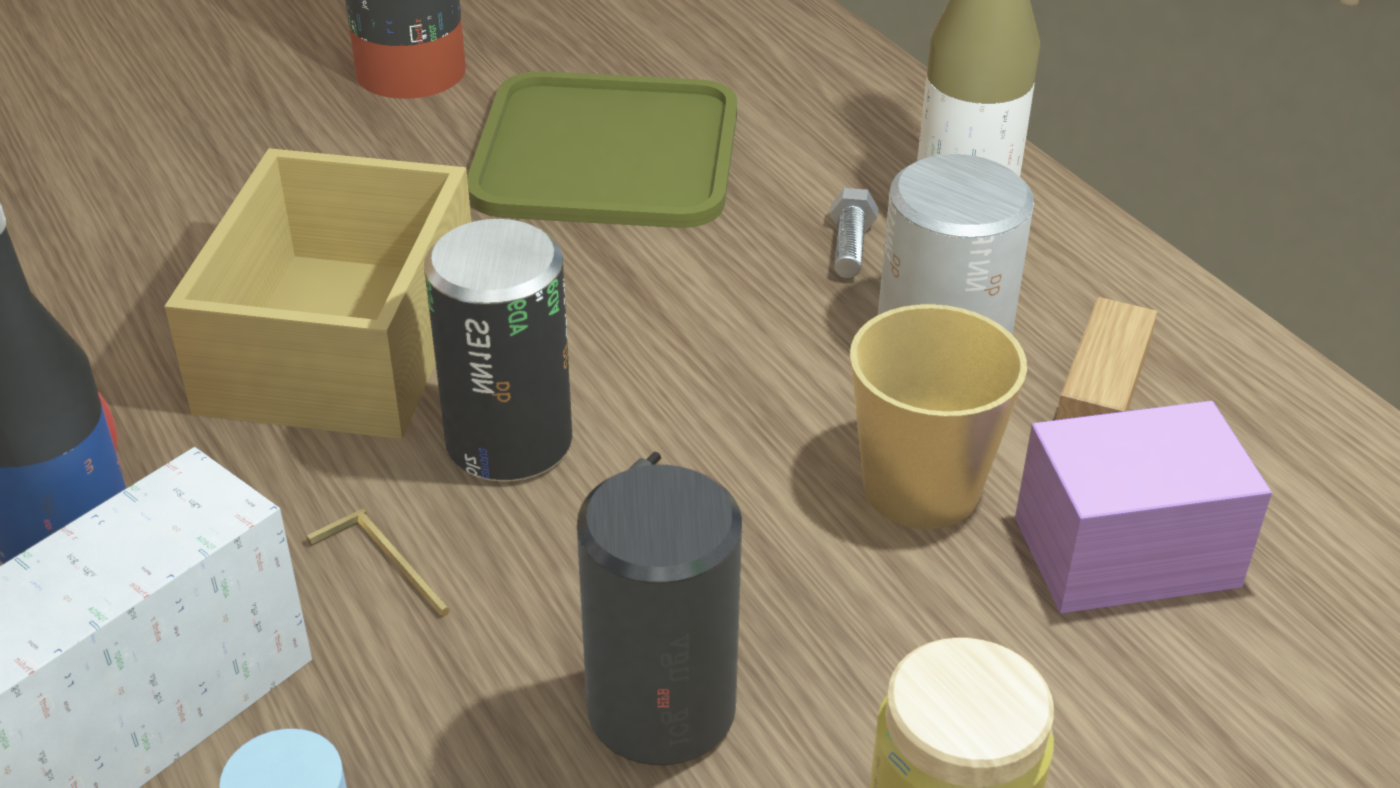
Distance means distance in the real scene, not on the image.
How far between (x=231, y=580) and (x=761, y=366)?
33.8 centimetres

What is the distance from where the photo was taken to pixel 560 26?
48.36 inches

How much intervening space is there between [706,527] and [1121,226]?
479 millimetres

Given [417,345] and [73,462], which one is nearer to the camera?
[73,462]

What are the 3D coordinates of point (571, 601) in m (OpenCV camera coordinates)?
(-0.061, 0.098, 0.801)

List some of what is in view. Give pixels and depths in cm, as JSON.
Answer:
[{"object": "bolt", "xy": [851, 228], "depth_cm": 100.1}, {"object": "can", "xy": [956, 237], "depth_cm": 84.9}]

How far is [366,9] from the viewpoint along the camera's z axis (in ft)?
3.645

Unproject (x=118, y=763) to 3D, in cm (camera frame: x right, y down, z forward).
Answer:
(-24.1, 15.3, 70.0)

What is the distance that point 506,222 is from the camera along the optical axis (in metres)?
0.826

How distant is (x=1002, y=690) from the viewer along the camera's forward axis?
61.1 centimetres

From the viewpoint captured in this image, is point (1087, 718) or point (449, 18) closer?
point (1087, 718)

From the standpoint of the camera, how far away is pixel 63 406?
69.6 centimetres

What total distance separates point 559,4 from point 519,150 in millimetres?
206

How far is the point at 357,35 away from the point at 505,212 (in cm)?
19.3

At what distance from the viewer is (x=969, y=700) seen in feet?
1.994

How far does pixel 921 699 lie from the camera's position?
608mm

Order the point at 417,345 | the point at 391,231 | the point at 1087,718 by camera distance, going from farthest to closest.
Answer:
the point at 391,231 > the point at 417,345 > the point at 1087,718

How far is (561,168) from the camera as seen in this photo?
42.51 inches
